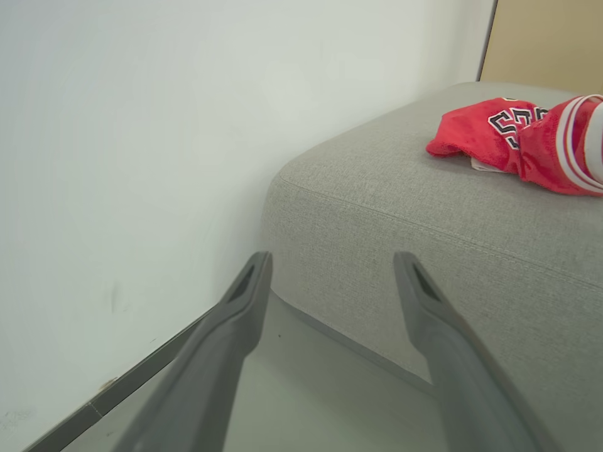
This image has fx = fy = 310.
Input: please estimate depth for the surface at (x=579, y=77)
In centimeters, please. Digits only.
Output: 106.6
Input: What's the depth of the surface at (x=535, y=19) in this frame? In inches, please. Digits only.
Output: 42.8
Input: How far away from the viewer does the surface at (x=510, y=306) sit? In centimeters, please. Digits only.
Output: 27.5
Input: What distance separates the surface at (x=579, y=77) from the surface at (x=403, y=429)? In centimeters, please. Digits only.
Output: 146.1
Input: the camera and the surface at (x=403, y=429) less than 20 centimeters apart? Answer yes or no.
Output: no
